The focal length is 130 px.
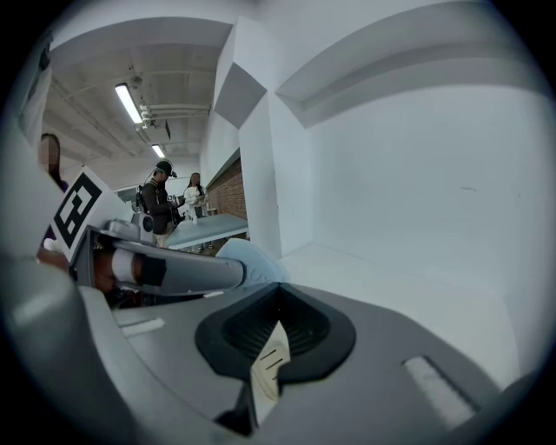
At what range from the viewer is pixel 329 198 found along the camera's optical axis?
533 millimetres

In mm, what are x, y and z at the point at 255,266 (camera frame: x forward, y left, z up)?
(120, 25, -46)

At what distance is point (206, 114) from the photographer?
6.882ft

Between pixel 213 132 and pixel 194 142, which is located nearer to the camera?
pixel 213 132

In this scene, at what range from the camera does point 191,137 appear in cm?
344.3

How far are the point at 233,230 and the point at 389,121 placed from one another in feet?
4.18

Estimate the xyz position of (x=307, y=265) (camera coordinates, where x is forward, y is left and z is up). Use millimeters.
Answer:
(466, -93, -176)

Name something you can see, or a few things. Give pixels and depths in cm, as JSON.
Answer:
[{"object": "soap", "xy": [254, 260], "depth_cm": 12.1}]

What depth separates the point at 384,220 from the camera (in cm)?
36.8

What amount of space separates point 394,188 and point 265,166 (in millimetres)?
487

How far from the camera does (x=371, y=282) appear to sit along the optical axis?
0.33 metres

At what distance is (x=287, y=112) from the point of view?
1.601 feet

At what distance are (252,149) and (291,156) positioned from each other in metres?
0.24

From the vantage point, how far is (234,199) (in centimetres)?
171.5

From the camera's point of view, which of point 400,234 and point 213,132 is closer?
point 400,234

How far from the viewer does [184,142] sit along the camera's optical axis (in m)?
3.56

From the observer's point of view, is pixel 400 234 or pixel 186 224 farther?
pixel 186 224

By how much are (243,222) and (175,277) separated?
1305mm
